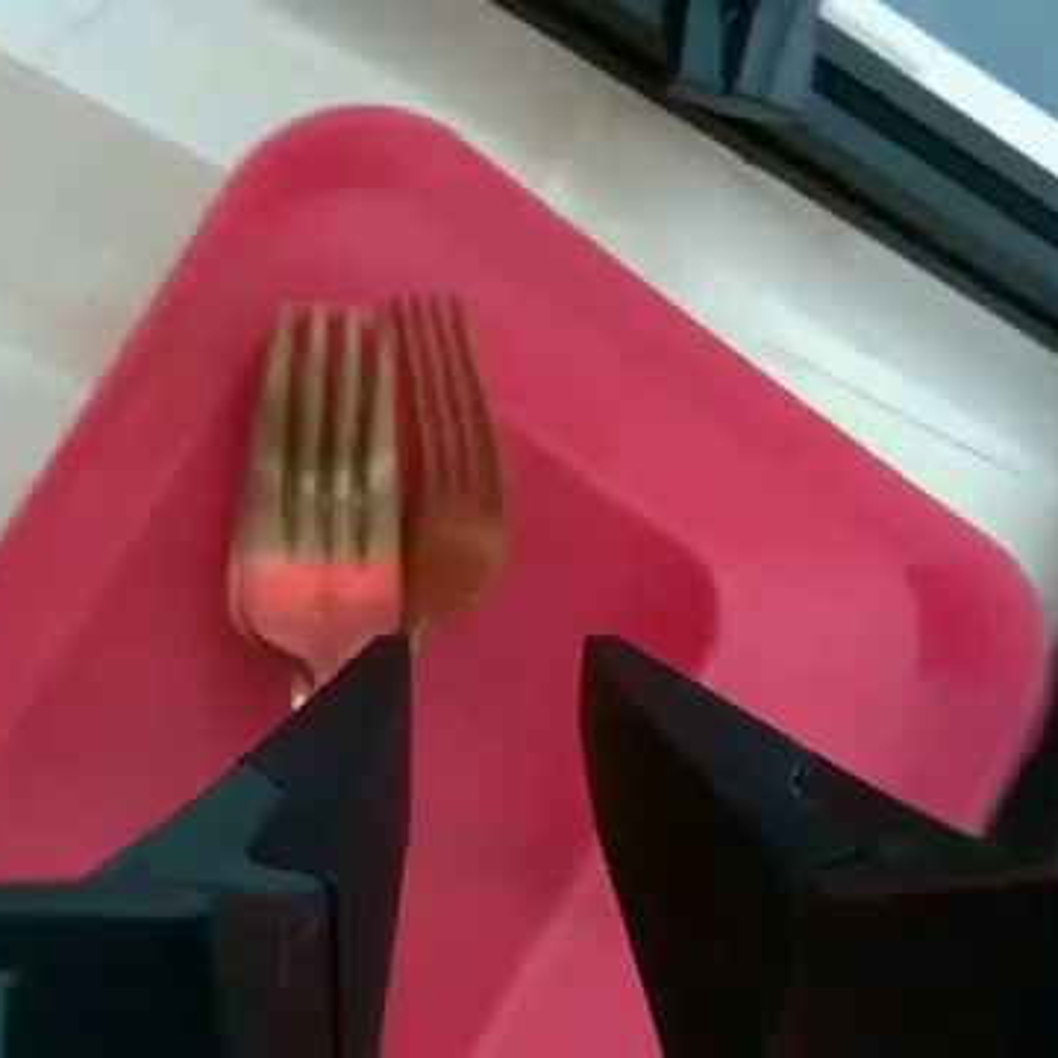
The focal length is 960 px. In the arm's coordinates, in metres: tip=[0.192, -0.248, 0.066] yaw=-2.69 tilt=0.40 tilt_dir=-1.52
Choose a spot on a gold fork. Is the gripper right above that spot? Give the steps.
Gold fork: pixel (318, 577)
Spot straight below the gripper: (419, 625)
Gap right in the picture: about -0.021 m
Gap up in the picture: about 0.010 m
Picture right, in the arm's axes = (cos(yaw), sin(yaw)) = (cos(-2.69), sin(-2.69)) = (-0.900, -0.436)
Picture up, in the arm's axes = (-sin(yaw), cos(yaw)) = (0.436, -0.900)
Move = gap right * picture right + gap up * picture up = -0.021 * (-0.900, -0.436) + 0.010 * (0.436, -0.900) = (0.023, 0.000) m
New position = tip + move = (0.192, -0.248) + (0.023, 0.000) = (0.215, -0.248) m
Distance to move = sqrt(0.023^2 + 0.000^2) = 0.023 m
Lined up (within 0.02 m)? 0.023 >= 0.02, so no
